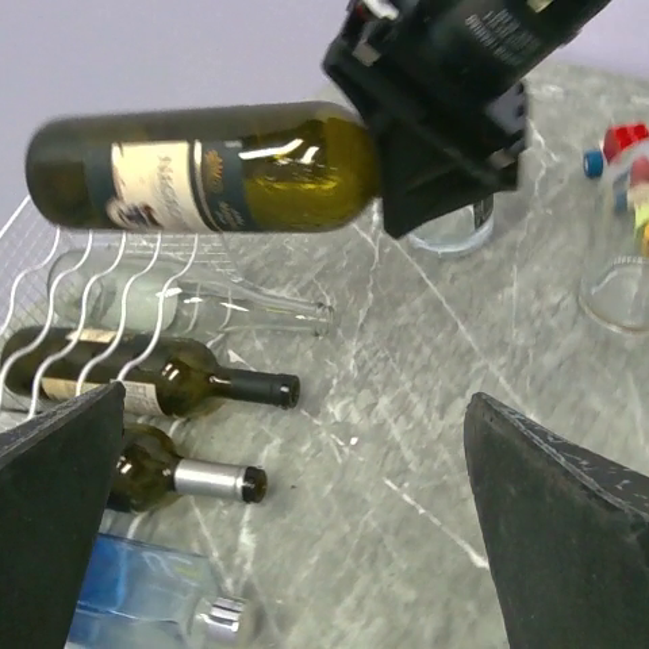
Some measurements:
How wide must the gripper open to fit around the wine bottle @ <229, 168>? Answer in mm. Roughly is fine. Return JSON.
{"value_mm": 68}
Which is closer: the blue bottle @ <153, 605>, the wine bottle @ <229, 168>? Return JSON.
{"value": "wine bottle"}
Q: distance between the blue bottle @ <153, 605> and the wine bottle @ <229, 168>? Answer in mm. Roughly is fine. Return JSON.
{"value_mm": 308}
